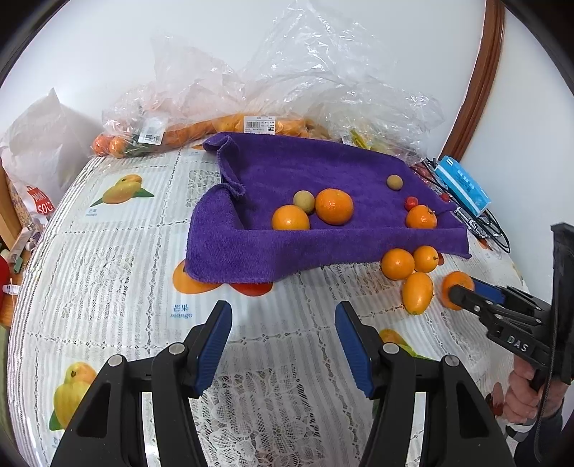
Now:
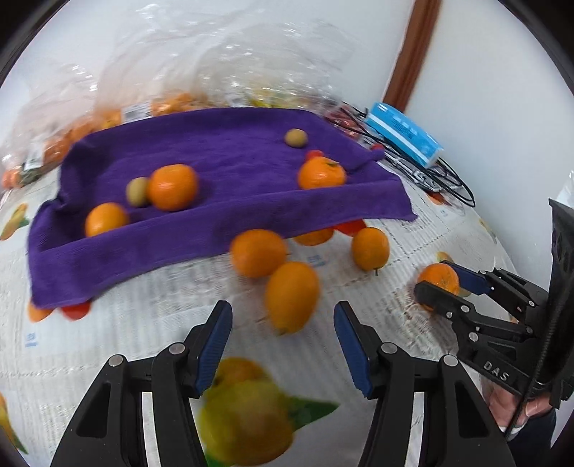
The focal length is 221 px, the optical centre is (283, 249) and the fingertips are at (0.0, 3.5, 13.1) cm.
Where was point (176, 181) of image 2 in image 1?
[342, 204]
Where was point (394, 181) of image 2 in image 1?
[462, 229]
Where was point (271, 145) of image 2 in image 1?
[377, 185]
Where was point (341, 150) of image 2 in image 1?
[427, 198]
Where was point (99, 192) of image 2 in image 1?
[249, 190]
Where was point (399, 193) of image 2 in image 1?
[464, 238]
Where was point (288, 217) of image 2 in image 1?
[410, 246]
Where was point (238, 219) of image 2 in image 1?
[389, 241]
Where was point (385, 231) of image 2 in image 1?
[452, 263]
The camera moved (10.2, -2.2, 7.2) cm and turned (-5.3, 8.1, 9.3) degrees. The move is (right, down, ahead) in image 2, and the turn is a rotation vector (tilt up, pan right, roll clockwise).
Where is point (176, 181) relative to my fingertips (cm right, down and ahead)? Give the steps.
Same point in image 1: (342, 204)
Lens distortion: too large to triangulate
Depth ≈ 14.7 cm
Right of the camera ≈ -8.1 cm
Down from the camera ≈ -5.1 cm
Offset = (right, down, depth) − fingertips = (-8.1, -5.1, 14.7) − (0.0, 3.5, 13.1) = (-8.1, -8.6, 1.6) cm
Between the fingers? no
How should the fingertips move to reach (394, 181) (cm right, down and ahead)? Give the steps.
Same point in image 1: (462, 229)
Lens distortion: too large to triangulate
Depth ≈ 19.9 cm
Right of the camera ≈ 11.4 cm
Down from the camera ≈ -7.0 cm
Offset = (right, down, depth) − fingertips = (11.4, -7.0, 19.9) − (0.0, 3.5, 13.1) = (11.4, -10.5, 6.8) cm
Between the fingers? no
